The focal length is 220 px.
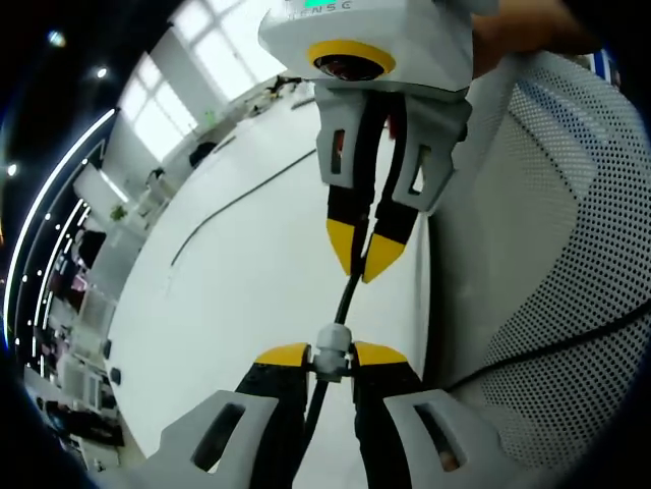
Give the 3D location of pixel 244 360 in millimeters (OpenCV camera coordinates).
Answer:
(-114, 153, 247)

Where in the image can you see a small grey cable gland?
[328, 343]

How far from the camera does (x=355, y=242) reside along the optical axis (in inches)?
5.43

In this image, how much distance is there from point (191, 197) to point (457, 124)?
3.074 ft

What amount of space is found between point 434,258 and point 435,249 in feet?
0.040

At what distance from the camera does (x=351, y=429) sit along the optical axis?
0.509 ft

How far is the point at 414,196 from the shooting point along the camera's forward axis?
101 mm

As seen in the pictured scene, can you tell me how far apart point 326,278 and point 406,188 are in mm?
191

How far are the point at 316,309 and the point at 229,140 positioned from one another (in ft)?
4.117

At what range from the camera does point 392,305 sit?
0.219 m

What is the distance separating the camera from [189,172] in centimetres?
138.5

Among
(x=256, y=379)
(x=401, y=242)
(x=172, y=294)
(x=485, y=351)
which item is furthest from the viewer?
(x=172, y=294)

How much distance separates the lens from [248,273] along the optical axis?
0.338m

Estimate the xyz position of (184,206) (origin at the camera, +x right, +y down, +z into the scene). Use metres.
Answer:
(-0.597, -0.167, 0.734)

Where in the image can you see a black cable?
(346, 302)

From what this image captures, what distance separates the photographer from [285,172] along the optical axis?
1.596ft

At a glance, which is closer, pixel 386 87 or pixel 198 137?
pixel 386 87

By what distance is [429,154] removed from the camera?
8.8 cm

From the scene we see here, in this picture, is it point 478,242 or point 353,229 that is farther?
point 478,242
